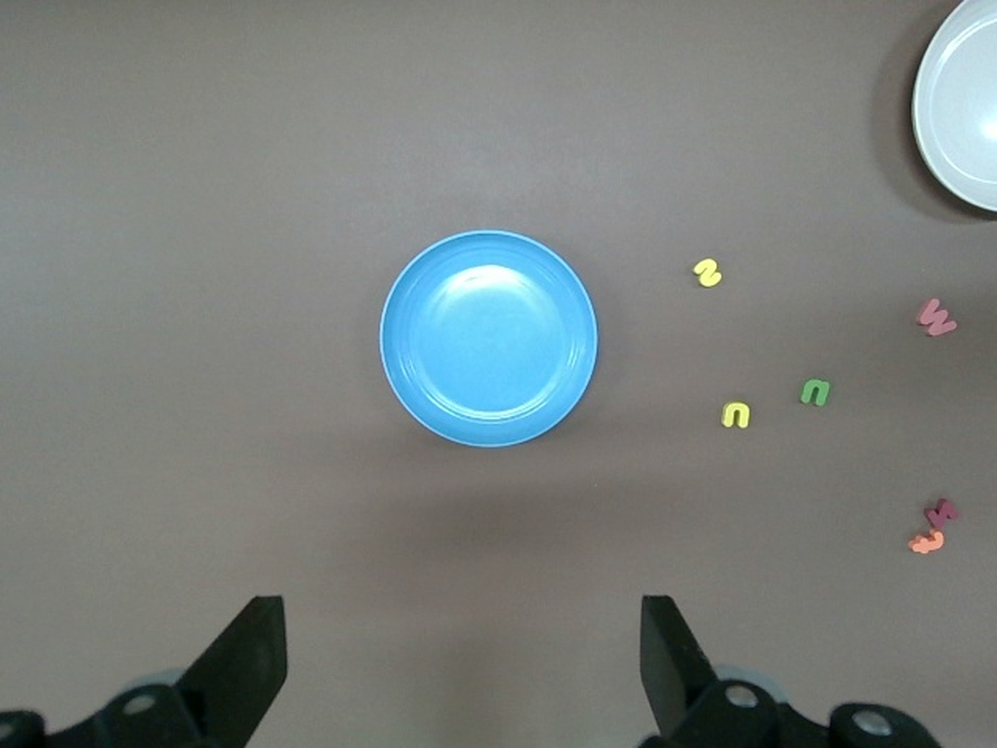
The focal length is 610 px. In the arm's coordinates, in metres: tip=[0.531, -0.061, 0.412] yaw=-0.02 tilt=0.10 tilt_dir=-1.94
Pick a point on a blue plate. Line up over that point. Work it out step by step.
Blue plate: pixel (489, 342)
Going straight down, the gripper lands at: (507, 368)
Offset right in the picture ≈ -0.015 m
Offset up in the picture ≈ 0.025 m
Picture right, in the arm's axes = (cos(yaw), sin(yaw)) = (cos(-0.02), sin(-0.02)) = (1.000, -0.020)
Picture up, in the arm's axes = (-sin(yaw), cos(yaw)) = (0.020, 1.000)
Move = offset right × picture right + offset up × picture up = -0.015 × (1.000, -0.020) + 0.025 × (0.020, 1.000) = (-0.014, 0.025) m
Target = tip + move = (0.531, -0.061) + (-0.014, 0.025) = (0.517, -0.036) m
Length of the move = √((-0.014)² + 0.025²) = 0.029 m
Lined up before moving (within 0.02 m)? 0.029 ≥ 0.02, so no
